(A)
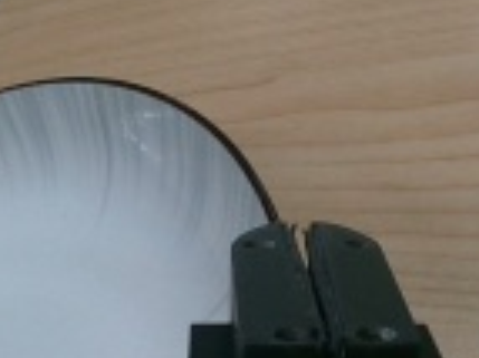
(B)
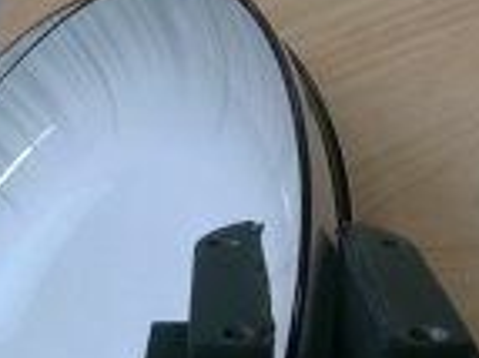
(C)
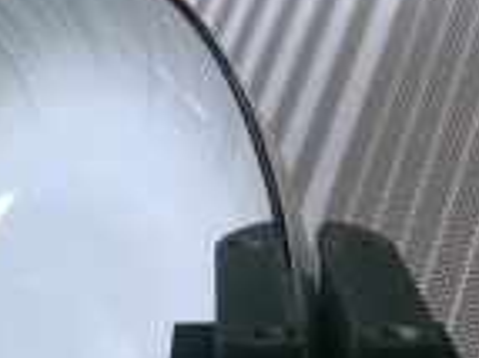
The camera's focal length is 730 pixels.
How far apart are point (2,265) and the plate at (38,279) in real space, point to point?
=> 0.016 meters
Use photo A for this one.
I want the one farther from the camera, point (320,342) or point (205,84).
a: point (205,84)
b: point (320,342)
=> a
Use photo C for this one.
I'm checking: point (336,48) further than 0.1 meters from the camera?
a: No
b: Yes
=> b
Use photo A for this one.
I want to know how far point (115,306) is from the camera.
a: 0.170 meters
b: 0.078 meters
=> a
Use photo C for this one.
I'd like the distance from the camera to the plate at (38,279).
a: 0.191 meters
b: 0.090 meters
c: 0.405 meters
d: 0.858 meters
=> a
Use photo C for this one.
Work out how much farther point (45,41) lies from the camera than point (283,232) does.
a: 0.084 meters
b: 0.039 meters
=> a
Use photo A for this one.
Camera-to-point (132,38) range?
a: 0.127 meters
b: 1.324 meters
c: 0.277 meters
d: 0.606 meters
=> c
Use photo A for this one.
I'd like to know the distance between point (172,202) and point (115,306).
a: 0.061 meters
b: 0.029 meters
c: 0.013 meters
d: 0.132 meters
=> b
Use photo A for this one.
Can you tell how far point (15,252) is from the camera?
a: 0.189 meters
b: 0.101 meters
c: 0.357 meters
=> a
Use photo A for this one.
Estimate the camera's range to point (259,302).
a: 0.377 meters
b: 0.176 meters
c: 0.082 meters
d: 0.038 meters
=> c
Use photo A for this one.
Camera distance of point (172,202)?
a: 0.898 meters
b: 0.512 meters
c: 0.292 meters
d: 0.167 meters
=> d
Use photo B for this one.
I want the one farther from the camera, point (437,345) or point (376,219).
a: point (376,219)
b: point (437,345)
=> a
